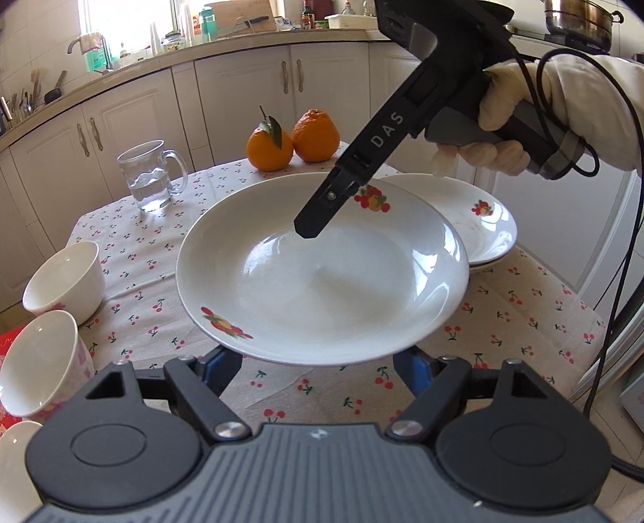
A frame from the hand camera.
### How far into the scene is point 115,170, counting from the camera? No need to be exact.
~36 inches

### Point 498,255 further away than the plate near 322,277? Write 1 for yes and 0 for no.
1

### Please tell me the depth of point 218,239 as seen from the camera. No need to be exact.
~8 inches

### I'd like the distance from the camera to point 566,330. No need to be exact.
~8 inches

### Tell me if point 364,382 is farther away than point 422,305. Write 1 for yes and 0 for no.
1

